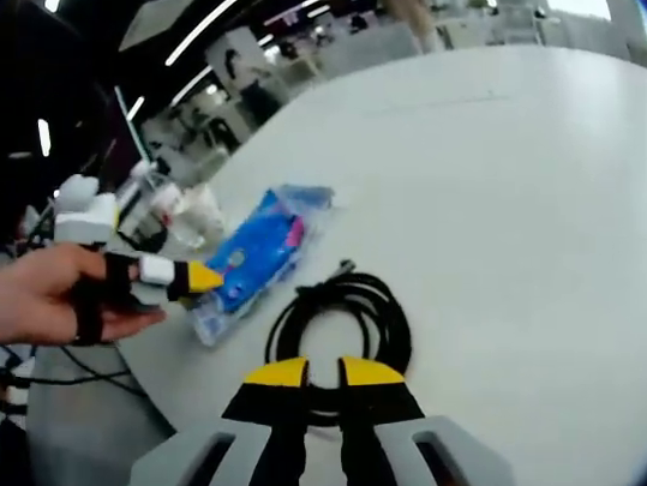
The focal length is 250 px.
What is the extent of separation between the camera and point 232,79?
297.5 centimetres

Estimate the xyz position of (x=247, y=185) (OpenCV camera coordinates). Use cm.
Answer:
(-15.0, -11.5, 48.3)

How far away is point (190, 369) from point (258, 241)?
16.5cm

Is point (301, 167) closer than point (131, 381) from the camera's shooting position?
No

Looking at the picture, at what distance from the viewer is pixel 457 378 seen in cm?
12.7

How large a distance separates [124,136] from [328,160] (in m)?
0.530

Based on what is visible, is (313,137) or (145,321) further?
(313,137)

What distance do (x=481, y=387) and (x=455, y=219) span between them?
14.6 cm

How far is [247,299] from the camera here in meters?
0.244

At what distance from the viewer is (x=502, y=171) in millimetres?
216

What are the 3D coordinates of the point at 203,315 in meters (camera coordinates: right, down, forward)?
(-0.130, 0.078, 0.247)

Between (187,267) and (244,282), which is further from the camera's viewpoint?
(244,282)

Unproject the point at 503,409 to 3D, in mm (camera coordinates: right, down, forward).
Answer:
(108, 98, 98)

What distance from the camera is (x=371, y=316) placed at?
0.593 feet

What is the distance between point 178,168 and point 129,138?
50.59 inches

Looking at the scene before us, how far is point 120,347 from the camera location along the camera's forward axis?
1.069 feet

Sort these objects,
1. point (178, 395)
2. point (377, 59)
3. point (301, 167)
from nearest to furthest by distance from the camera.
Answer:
1. point (178, 395)
2. point (301, 167)
3. point (377, 59)

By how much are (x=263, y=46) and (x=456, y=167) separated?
3.819 m

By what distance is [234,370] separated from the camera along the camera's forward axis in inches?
8.08

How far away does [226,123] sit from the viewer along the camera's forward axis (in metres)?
3.369

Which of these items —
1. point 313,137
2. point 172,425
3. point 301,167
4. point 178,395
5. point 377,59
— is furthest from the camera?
point 377,59

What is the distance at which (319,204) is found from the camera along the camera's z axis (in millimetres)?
282

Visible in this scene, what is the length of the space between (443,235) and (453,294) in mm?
59
